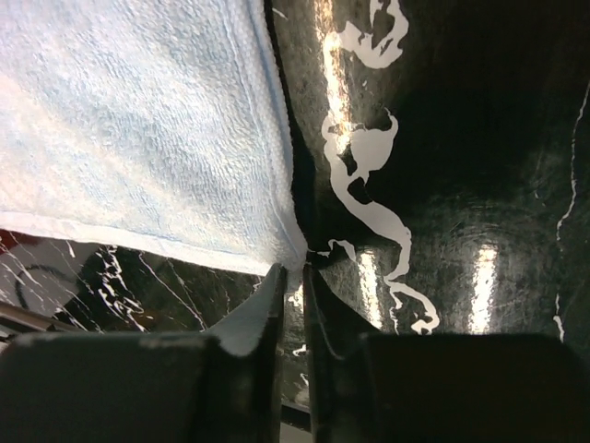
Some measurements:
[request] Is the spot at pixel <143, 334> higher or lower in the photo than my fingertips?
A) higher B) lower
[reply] B
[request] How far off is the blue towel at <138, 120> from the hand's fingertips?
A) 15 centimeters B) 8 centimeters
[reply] B
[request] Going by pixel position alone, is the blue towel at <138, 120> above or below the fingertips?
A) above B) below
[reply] A
